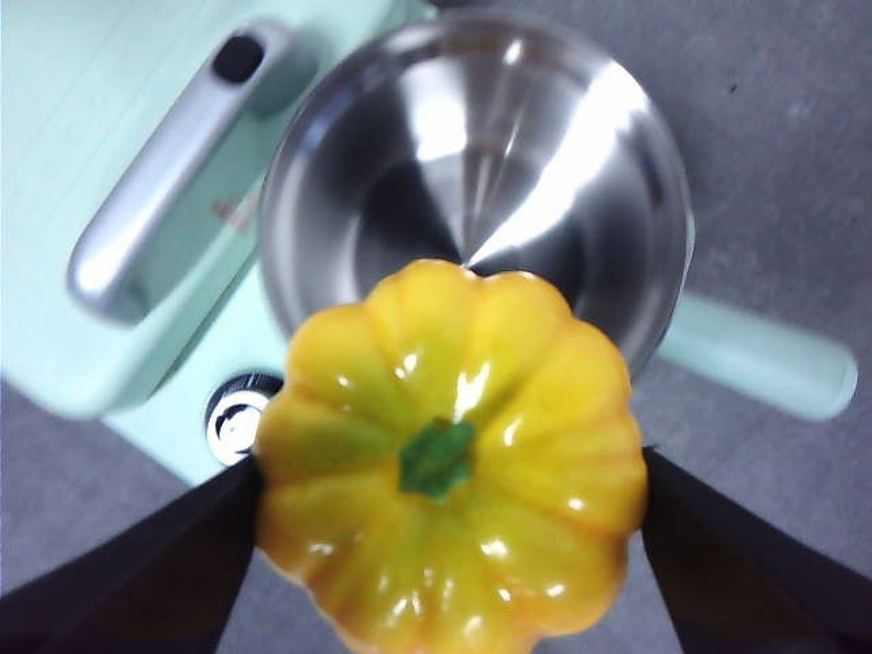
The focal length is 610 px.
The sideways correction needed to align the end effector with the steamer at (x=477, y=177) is 1.3cm right.
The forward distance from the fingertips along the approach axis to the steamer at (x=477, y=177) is 16.4cm.
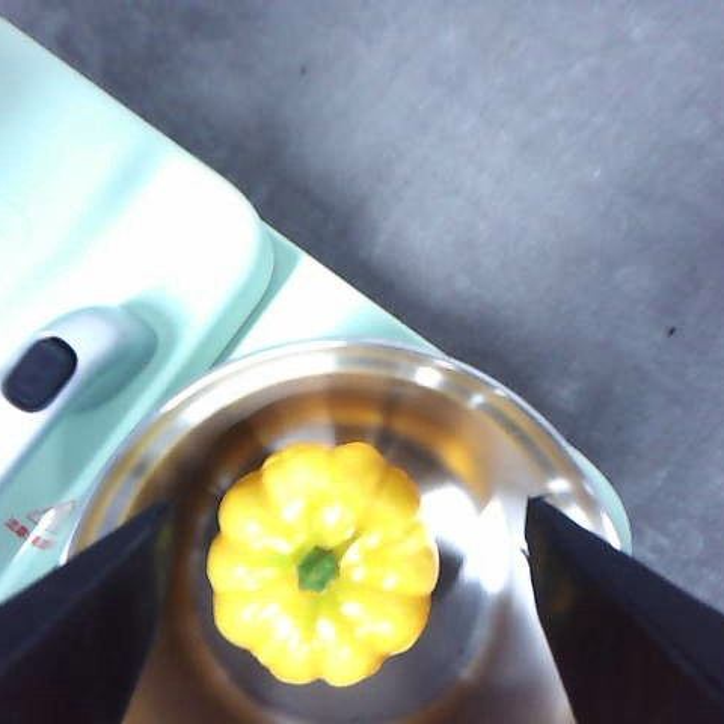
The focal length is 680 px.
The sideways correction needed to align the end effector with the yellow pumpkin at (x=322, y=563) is 0.9cm left.
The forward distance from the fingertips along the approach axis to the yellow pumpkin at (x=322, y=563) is 7.1cm.
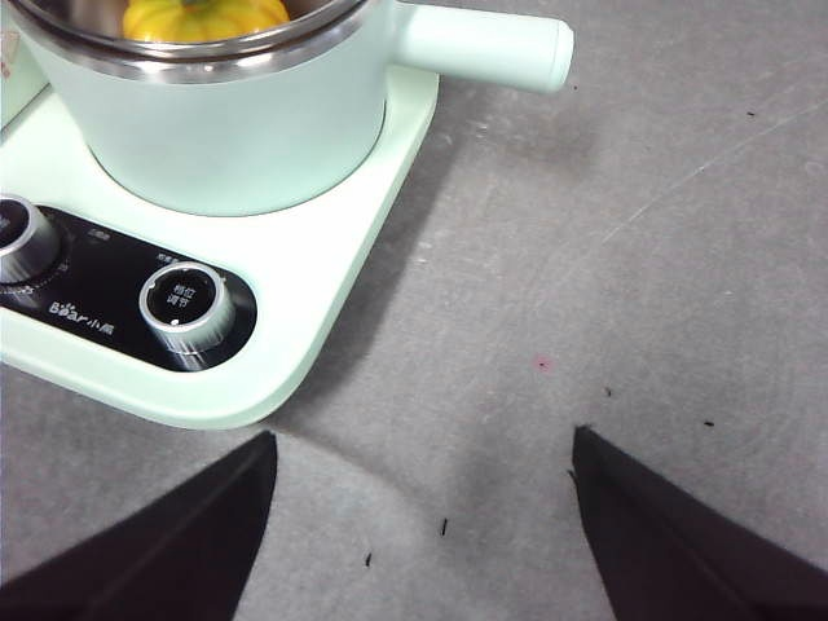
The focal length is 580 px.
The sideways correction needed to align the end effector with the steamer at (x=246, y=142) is 7.3cm left.
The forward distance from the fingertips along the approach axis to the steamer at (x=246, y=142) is 14.2cm.
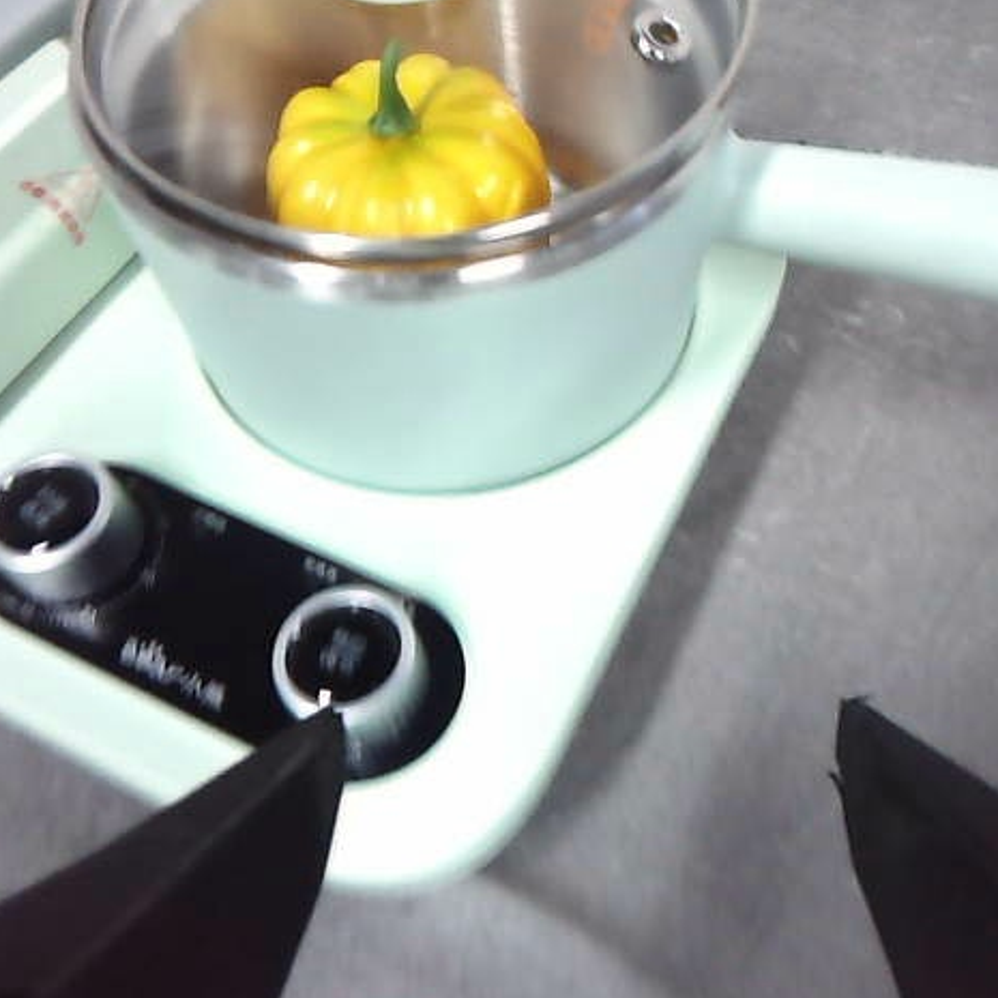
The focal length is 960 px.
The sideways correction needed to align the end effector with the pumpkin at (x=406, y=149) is 5.0cm left.
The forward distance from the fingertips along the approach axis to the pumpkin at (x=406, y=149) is 17.5cm.
